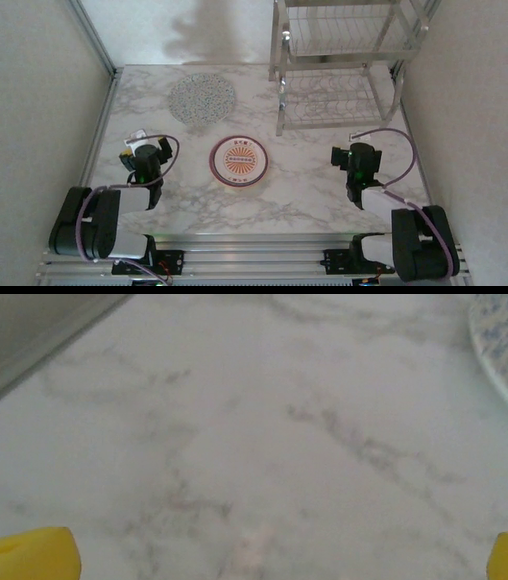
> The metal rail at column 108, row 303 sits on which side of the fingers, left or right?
It's left for the metal rail at column 108, row 303.
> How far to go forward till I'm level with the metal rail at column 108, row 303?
That'd be 22.6 centimetres.
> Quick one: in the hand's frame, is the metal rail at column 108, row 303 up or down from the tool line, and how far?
You need 0.4 centimetres up.
